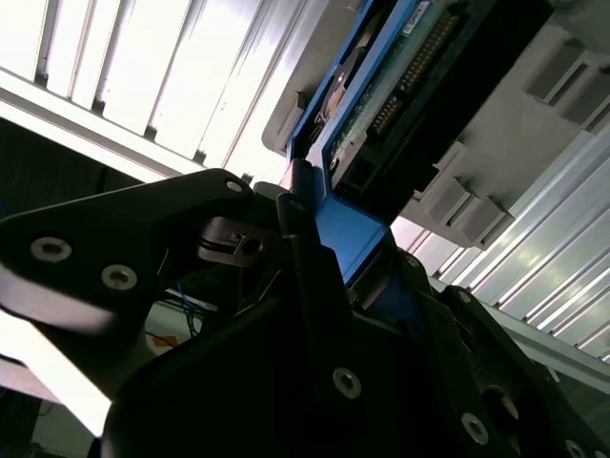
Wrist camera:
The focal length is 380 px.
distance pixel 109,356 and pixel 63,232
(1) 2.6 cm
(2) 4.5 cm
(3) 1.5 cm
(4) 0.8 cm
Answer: 1
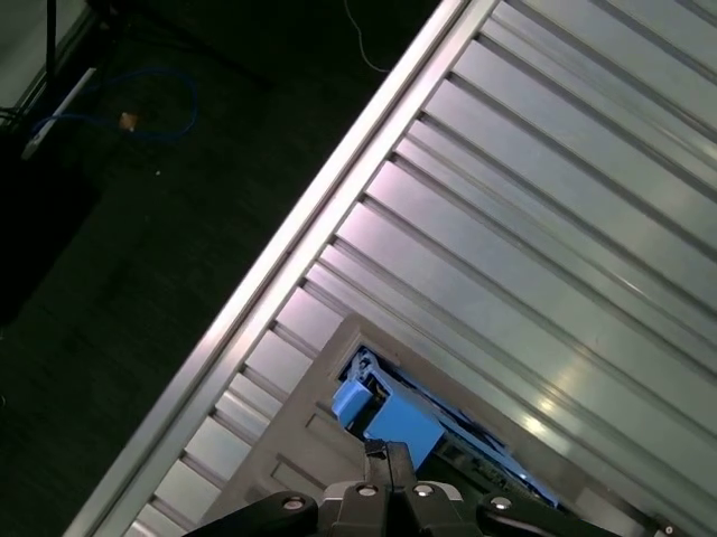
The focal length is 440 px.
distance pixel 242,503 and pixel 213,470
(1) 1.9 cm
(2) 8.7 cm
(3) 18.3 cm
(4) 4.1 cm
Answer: 4
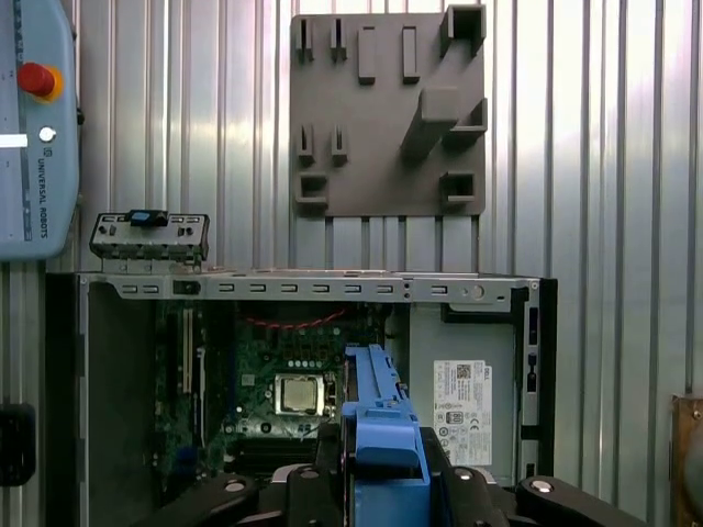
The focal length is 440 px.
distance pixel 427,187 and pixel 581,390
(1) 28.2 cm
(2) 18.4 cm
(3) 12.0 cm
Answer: 1
